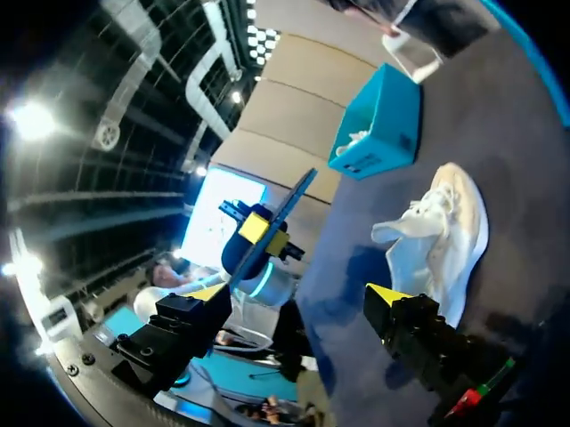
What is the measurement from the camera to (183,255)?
1711mm

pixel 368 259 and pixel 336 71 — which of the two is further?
pixel 336 71

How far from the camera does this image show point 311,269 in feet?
3.01

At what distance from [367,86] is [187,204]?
689.8 centimetres

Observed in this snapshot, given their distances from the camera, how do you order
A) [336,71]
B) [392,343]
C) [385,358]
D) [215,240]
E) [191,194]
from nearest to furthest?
[392,343]
[385,358]
[215,240]
[336,71]
[191,194]

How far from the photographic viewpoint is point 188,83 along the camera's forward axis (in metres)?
3.53

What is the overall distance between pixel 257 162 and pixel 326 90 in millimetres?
1393

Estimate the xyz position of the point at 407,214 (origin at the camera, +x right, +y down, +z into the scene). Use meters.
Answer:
(0.154, -0.006, 0.232)

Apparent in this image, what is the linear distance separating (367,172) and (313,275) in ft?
1.68

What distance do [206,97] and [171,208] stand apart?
13.353 ft

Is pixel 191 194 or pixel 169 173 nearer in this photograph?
pixel 169 173

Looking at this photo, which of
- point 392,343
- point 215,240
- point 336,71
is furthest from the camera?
point 336,71

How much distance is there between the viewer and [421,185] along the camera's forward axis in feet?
1.15

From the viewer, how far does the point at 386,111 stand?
14.64 inches

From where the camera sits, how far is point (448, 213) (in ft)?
0.60

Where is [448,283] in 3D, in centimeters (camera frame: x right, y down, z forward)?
(17.4, 7.4, 15.5)

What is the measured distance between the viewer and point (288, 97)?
2.12 m

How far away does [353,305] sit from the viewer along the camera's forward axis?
45.0cm

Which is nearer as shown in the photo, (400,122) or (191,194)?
(400,122)

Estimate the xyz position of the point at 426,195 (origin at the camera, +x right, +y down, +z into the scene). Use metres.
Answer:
(0.187, -0.034, 0.225)

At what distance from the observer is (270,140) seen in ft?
7.18

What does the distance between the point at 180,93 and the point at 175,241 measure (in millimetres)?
5156

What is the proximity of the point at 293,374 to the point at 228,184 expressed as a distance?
2.54 metres
